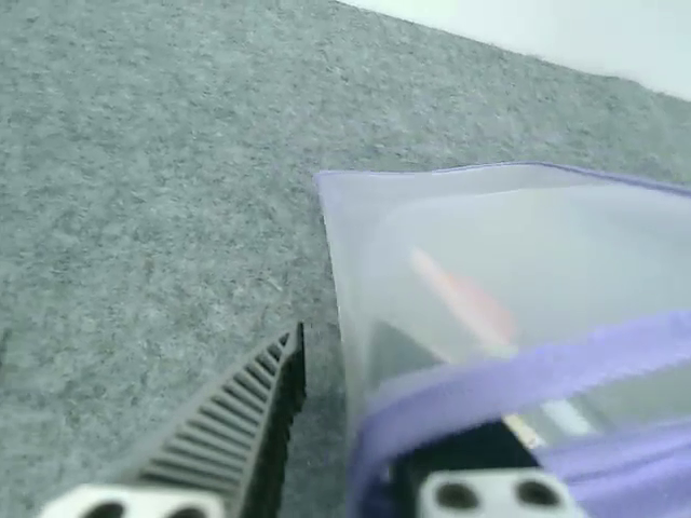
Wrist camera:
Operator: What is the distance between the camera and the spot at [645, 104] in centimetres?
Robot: 46.1 centimetres, roughly.
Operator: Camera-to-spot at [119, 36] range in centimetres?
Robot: The spot at [119, 36] sits about 31.6 centimetres away.
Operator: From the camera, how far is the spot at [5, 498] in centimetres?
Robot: Around 16.9 centimetres.
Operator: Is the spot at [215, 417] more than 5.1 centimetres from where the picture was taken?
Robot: yes
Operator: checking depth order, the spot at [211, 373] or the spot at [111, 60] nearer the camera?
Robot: The spot at [211, 373] is closest.
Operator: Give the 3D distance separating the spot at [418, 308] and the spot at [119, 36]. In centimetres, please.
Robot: Close to 25.8 centimetres.
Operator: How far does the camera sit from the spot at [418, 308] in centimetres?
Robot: It's roughly 25.0 centimetres from the lens.
